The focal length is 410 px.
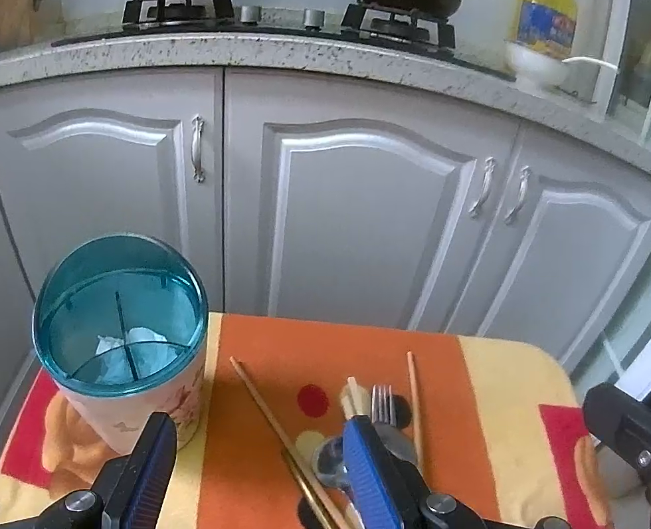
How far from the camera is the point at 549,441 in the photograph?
35.2 cm

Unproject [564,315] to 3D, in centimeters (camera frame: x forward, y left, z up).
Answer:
(81.1, -54.7, -9.1)

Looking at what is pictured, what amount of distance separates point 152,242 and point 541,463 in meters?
0.406

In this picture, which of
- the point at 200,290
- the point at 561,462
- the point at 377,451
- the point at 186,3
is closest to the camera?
the point at 377,451

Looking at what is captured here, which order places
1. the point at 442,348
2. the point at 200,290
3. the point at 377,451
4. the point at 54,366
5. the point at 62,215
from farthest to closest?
the point at 62,215 → the point at 442,348 → the point at 200,290 → the point at 54,366 → the point at 377,451

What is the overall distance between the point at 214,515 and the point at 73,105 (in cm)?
60.5

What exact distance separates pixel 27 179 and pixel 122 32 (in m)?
0.316

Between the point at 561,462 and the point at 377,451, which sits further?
the point at 561,462

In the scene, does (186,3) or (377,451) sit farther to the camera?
(186,3)

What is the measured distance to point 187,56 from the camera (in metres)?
0.482

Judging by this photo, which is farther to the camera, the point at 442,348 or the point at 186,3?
the point at 186,3

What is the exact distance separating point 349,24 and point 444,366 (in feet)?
2.263

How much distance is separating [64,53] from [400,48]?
0.494m

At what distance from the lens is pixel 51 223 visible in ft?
2.125

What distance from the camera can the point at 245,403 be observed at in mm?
340

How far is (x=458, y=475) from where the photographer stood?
31.1 centimetres

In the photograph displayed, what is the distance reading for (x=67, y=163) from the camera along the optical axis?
22.80 inches

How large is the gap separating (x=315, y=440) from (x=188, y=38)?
506 millimetres

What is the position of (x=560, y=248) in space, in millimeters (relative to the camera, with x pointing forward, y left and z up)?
(707, -461, 47)

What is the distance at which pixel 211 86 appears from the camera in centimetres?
53.0

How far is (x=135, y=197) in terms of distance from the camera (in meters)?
0.630

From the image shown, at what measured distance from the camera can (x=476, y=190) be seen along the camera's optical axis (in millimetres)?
638

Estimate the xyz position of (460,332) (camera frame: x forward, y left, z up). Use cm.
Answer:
(83.7, -29.3, -13.6)
